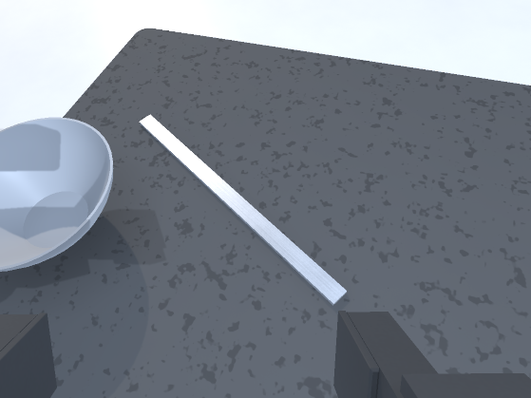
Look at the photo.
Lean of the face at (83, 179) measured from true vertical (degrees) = 46°
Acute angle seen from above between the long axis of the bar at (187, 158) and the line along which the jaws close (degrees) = 50°
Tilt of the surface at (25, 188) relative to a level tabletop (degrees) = 44°
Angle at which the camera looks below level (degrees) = 56°
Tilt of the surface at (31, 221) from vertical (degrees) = 90°
